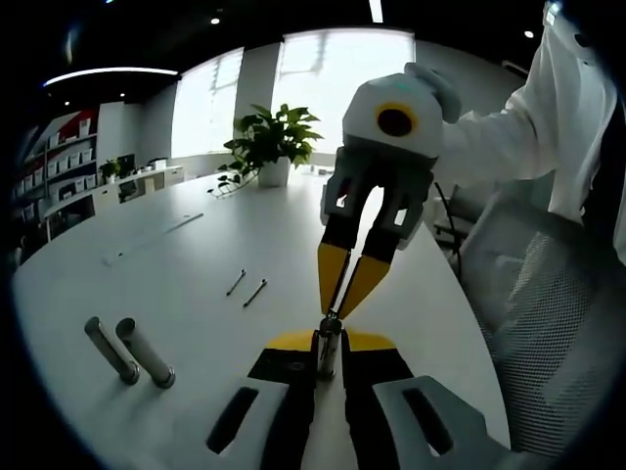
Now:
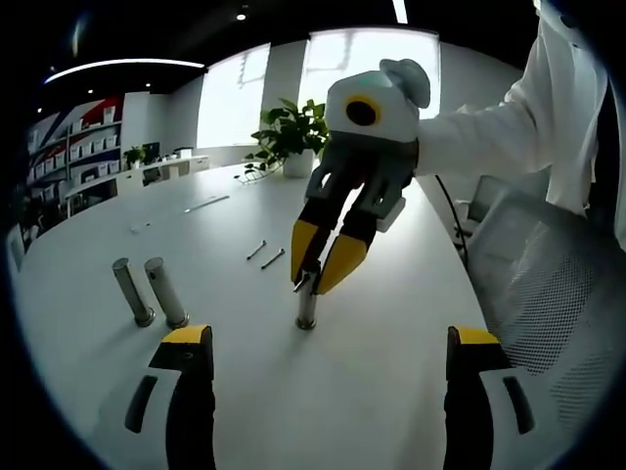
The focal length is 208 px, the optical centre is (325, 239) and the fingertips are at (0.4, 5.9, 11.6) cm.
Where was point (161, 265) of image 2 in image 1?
[132, 326]
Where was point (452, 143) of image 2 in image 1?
[461, 151]
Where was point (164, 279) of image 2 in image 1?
[139, 341]
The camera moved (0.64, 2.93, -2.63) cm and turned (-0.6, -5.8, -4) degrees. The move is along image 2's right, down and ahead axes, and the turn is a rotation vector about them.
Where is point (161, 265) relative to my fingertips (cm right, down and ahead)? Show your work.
Match in image 1: (132, 326)
Lens distortion: too large to triangulate
Depth by eye ≈ 12.2 cm
Right of the camera ≈ -12.7 cm
Down from the camera ≈ 2.0 cm
Offset = (right, down, depth) − fingertips = (-12.7, 2.0, 12.2) − (0.4, 5.9, 11.6) = (-13.1, -3.9, 0.6) cm
Is that point where the fingertips would close? no
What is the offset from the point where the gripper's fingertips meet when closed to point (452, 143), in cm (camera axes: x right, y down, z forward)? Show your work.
Match in image 1: (461, 151)
Lens distortion: too large to triangulate
Depth by eye ≈ 18.9 cm
Right of the camera ≈ 14.6 cm
Down from the camera ≈ -11.1 cm
Offset = (right, down, depth) − fingertips = (14.6, -11.1, 18.9) − (0.4, 5.9, 11.6) = (14.2, -17.0, 7.3) cm
Is that point where the fingertips would close? no
